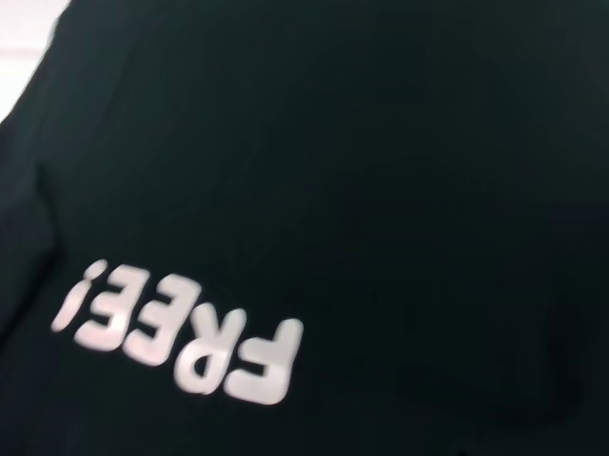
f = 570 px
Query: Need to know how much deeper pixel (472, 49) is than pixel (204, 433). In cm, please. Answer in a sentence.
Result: Behind pixel (204, 433), at a greater camera distance, sits pixel (472, 49), by 5.2 cm.
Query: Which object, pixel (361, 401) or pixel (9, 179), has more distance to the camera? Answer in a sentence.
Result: Of pixel (361, 401) and pixel (9, 179), the one with the larger depth is pixel (9, 179).
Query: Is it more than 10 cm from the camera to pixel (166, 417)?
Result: yes
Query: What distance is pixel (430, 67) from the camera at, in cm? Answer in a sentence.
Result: The distance from the camera to pixel (430, 67) comes out to 35.8 cm.
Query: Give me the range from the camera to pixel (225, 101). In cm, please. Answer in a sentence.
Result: In this image, the depth of pixel (225, 101) is roughly 41.5 cm.
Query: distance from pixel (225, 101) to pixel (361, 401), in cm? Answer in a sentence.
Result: From pixel (225, 101) to pixel (361, 401) it is 23.8 cm.
